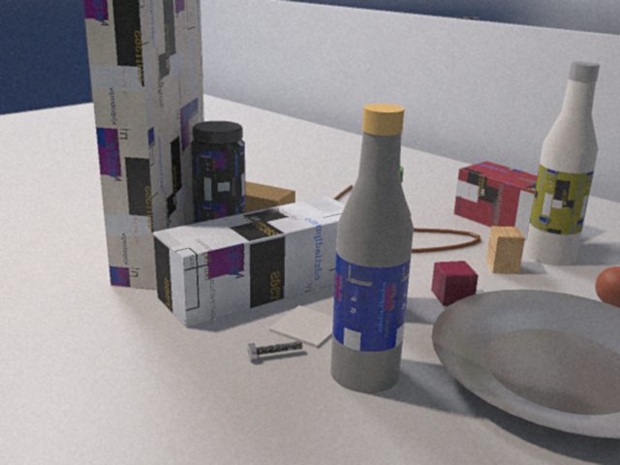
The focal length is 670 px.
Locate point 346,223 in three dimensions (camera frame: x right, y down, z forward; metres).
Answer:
(0.028, -0.007, 0.517)

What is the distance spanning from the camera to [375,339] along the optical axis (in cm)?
53.7

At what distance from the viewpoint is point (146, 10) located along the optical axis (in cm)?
62.1

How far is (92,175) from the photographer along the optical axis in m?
1.06

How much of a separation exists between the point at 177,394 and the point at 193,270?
12.5cm

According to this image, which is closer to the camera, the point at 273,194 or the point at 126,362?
the point at 126,362

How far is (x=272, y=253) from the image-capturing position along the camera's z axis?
2.211 ft

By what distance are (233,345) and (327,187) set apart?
0.47 meters

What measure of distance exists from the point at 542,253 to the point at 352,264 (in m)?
0.37

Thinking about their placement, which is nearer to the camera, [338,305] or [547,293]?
[338,305]

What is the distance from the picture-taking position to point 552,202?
775 mm

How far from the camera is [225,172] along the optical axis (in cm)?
76.1

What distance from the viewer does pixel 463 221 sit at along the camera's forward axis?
925 millimetres

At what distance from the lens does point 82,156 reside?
115.6cm

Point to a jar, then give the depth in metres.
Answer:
(218, 170), 0.758 metres

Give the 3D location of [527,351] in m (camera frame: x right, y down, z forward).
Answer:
(0.199, 0.109, 0.617)

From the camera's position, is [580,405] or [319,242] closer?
[580,405]

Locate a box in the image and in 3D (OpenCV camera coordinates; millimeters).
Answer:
(246, 260), at (-62, 27, 658)

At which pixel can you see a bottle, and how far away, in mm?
(565, 173), 758 mm

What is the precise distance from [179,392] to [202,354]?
59mm

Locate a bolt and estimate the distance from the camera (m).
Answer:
(271,349), 0.597 m
